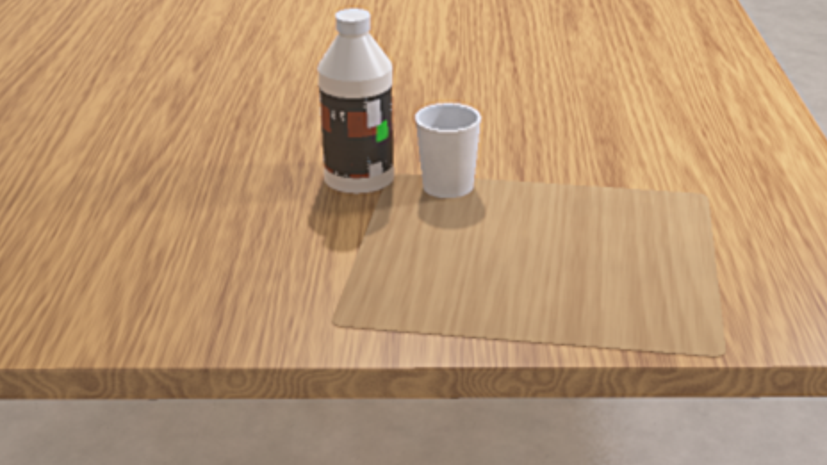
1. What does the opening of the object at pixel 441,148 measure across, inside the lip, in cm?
5.5 cm
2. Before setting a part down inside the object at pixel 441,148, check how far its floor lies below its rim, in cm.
6.2 cm
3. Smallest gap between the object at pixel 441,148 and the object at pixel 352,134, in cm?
2.4 cm
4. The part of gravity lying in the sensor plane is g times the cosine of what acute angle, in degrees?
31 deg
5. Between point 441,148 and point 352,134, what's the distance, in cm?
8.2 cm
